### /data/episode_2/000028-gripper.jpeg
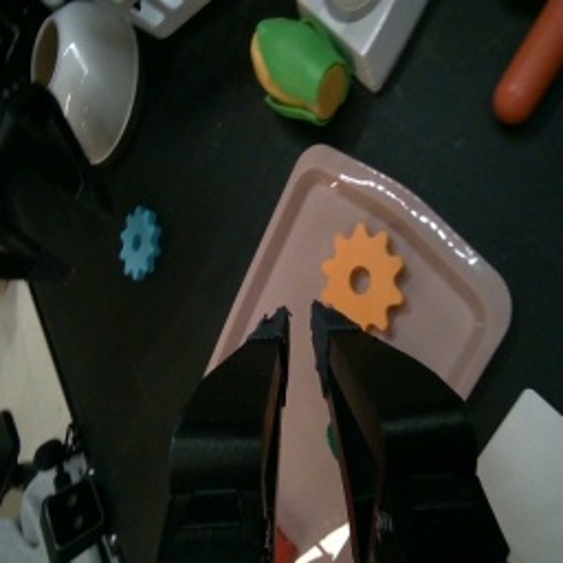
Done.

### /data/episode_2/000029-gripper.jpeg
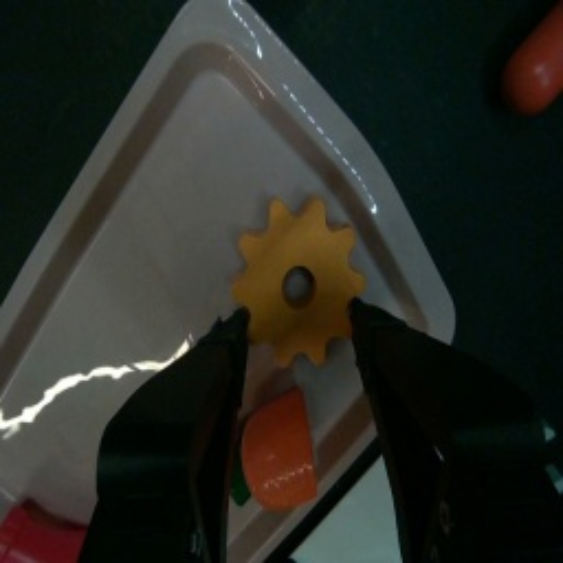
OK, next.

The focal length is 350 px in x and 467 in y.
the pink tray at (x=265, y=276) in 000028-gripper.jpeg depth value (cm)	26.1
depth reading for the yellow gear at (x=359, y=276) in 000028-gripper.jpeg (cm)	22.3
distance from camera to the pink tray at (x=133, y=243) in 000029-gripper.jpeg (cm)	13.9
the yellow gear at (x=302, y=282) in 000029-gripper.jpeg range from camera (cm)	14.3
